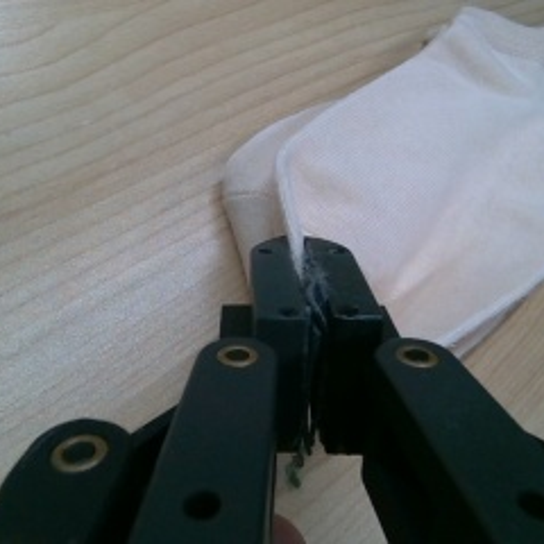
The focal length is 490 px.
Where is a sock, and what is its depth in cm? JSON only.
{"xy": [461, 168], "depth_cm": 15.1}
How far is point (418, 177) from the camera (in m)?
0.140
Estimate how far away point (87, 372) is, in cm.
10.4
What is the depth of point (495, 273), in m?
0.134
